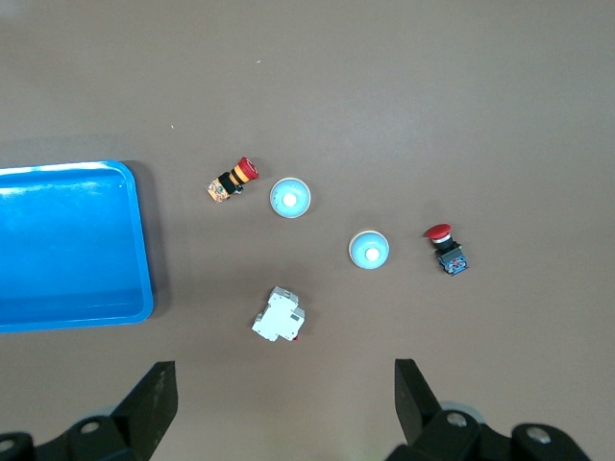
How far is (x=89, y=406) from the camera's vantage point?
666mm

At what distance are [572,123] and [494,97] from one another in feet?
0.43

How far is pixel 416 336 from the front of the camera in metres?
0.64

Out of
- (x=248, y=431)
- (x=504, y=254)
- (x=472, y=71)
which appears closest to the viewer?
(x=472, y=71)

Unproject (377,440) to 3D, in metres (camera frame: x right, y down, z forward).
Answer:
(0.123, 0.381, 0.675)

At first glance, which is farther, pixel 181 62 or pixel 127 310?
pixel 127 310

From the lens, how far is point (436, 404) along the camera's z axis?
0.11 meters

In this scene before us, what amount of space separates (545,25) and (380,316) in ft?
1.70

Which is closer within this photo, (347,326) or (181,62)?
(181,62)

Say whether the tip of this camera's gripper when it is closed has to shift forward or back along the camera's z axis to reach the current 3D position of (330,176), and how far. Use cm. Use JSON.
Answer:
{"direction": "forward", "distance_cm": 43.0}

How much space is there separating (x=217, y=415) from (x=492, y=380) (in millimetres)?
495

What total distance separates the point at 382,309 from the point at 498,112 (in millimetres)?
364

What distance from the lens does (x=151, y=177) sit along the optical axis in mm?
595

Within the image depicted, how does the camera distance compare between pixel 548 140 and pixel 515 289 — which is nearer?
pixel 548 140

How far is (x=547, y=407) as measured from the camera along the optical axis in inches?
26.02

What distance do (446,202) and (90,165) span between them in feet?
1.82

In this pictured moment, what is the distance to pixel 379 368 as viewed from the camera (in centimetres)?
65.0

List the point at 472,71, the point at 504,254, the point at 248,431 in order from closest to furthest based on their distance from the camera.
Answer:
the point at 472,71, the point at 504,254, the point at 248,431

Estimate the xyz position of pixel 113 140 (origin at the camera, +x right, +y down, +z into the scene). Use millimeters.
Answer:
(-310, -145, 585)

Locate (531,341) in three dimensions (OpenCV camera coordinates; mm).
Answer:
(386, 190, 640)

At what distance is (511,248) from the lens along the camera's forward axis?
0.61m

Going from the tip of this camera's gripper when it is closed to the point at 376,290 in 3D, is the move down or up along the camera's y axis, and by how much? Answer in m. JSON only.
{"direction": "down", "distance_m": 0.039}

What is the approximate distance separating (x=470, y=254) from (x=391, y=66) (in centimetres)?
32.7

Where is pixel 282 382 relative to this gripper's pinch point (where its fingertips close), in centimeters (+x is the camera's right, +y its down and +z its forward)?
(-3.8, 20.7, 49.2)

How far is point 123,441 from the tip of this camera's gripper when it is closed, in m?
0.08

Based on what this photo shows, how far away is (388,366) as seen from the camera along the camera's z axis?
0.65 meters

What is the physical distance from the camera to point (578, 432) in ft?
2.19
